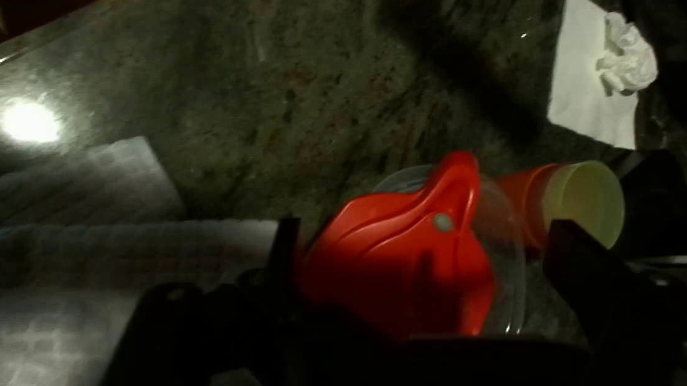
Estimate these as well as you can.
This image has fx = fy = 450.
The paper towel at [587, 83] lies at roughly 0.538 m from the camera.
Measured from the camera, the point at [447, 4] is 0.452 m away.
In this image, the depth of the point at [299, 0] is roughly 0.383 m.
Comparing the point at [468, 51] with the point at [170, 5], the nearer to the camera is the point at [170, 5].
